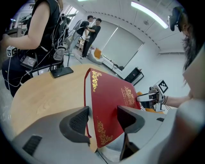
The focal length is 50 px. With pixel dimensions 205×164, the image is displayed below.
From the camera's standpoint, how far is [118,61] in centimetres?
272.9

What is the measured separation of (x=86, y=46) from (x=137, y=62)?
269.8 centimetres

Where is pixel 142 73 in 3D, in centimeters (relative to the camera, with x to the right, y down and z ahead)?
(200.7, -47.0, 199.8)

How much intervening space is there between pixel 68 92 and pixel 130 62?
3027 millimetres

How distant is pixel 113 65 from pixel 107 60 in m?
0.489

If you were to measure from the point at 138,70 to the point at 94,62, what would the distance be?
2.251 m

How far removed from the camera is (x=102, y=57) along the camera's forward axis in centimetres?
270.8

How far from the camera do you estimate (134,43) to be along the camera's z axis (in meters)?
1.979

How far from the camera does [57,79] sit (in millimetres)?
245

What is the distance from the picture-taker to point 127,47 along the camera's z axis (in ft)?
7.333

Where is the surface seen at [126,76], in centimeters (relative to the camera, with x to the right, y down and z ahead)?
(144.9, -42.9, 272.1)

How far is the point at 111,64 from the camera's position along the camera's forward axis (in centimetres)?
279.4

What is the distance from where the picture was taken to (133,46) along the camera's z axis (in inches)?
82.13

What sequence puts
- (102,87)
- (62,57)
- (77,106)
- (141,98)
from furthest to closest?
(62,57) → (77,106) → (141,98) → (102,87)

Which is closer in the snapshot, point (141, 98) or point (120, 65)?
point (141, 98)

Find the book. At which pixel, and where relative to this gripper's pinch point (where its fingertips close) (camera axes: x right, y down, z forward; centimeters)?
[108, 103], offset (0.6, -1.2, -1.3)

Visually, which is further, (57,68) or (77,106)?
(57,68)

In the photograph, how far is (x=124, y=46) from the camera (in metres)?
2.247
